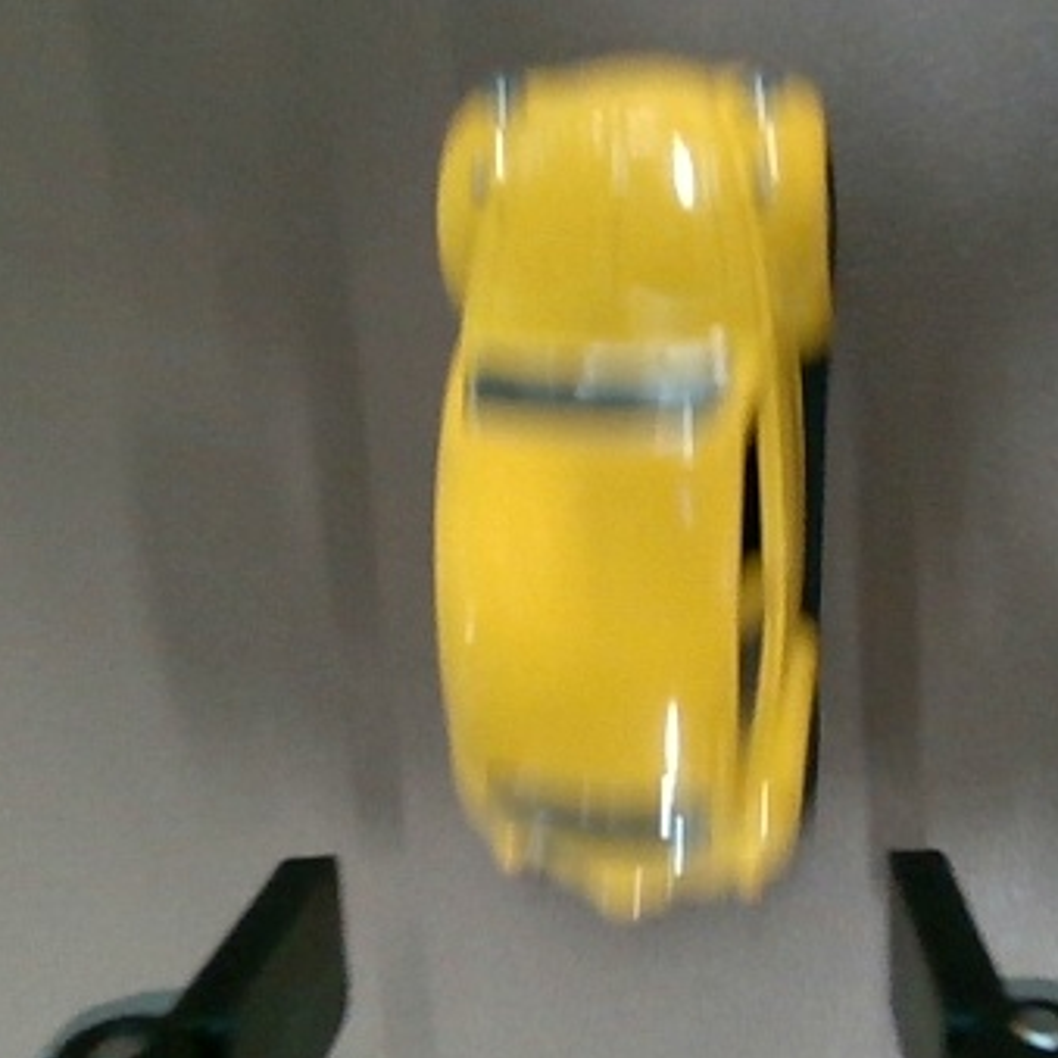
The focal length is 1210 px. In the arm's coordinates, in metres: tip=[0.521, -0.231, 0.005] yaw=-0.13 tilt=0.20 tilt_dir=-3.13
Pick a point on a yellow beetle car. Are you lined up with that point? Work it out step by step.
Yellow beetle car: pixel (638, 213)
Going straight down, the gripper lands at: (630, 865)
Gap right in the picture ≈ 0.012 m
Gap up in the picture ≈ 0.089 m
Picture right, in the arm's axes = (cos(yaw), sin(yaw)) = (cos(-0.13), sin(-0.13)) = (0.992, -0.130)
Picture up, in the arm's axes = (-sin(yaw), cos(yaw)) = (0.130, 0.992)
Move = gap right × picture right + gap up × picture up = 0.012 × (0.992, -0.130) + 0.089 × (0.130, 0.992) = (0.023, 0.087) m
New position = tip + move = (0.521, -0.231) + (0.023, 0.087) = (0.544, -0.144) m
Length of the move = √(0.023² + 0.087²) = 0.090 m
Lined up (within 0.02 m)? 0.090 ≥ 0.02, so no
